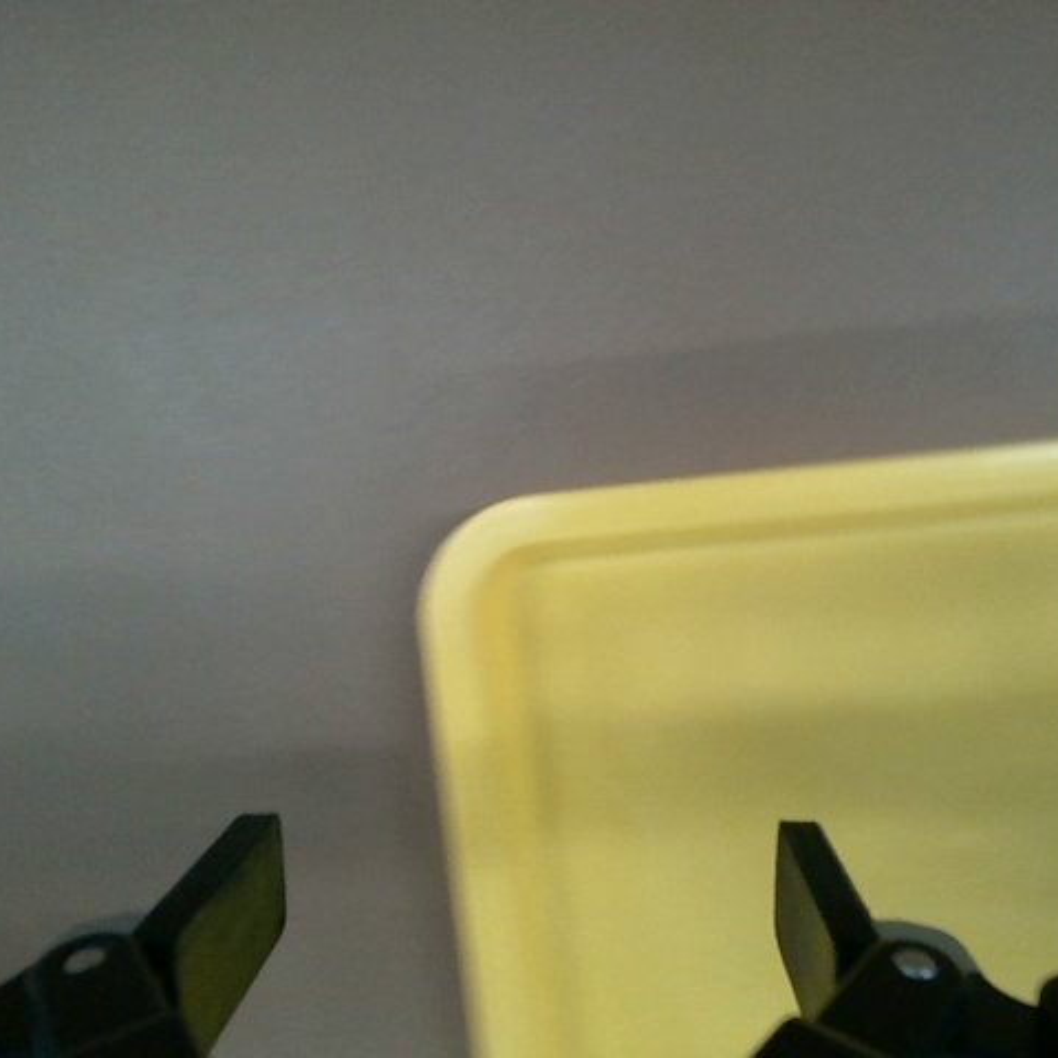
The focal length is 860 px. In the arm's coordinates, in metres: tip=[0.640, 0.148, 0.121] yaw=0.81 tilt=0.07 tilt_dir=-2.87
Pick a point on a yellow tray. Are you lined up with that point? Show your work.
Yellow tray: at (459, 662)
Where the gripper would land: (581, 683)
Offset right in the image ≈ -0.035 m
Offset up in the image ≈ 0.014 m
Image right, in the arm's axes = (cos(yaw), sin(yaw)) = (cos(0.81), sin(0.81)) = (0.689, 0.724)
Image up, in the arm's axes = (-sin(yaw), cos(yaw)) = (-0.724, 0.689)
Move = offset right * image right + offset up * image up = -0.035 * (0.689, 0.724) + 0.014 * (-0.724, 0.689) = (-0.034, -0.016) m
Target = tip + move = (0.640, 0.148) + (-0.034, -0.016) = (0.606, 0.132) m
Distance to move = sqrt((-0.034)^2 + (-0.016)^2) = 0.038 m
Lined up (within 0.02 m)? 0.038 >= 0.02, so no
